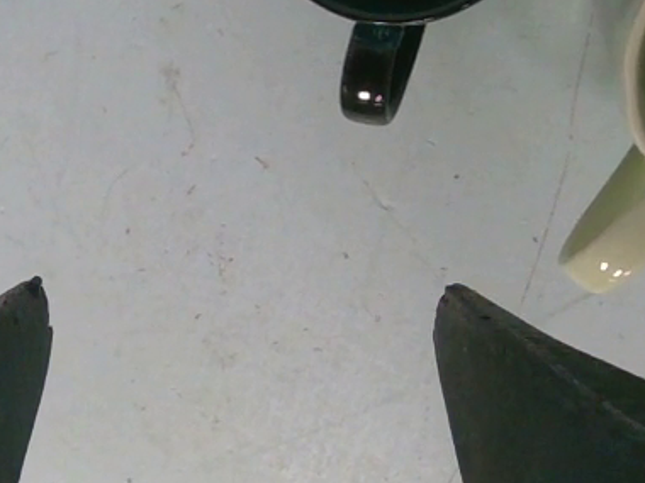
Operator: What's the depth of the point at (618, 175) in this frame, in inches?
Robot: Approximately 9.1 in
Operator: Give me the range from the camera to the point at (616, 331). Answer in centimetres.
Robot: Approximately 30.0 cm
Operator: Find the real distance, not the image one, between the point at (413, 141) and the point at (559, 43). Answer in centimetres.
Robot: Approximately 6.4 cm
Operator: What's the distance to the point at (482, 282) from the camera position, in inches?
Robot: Approximately 12.1 in
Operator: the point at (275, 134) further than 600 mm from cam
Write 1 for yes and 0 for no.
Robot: 0
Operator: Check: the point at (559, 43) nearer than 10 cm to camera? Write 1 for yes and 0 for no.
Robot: 0
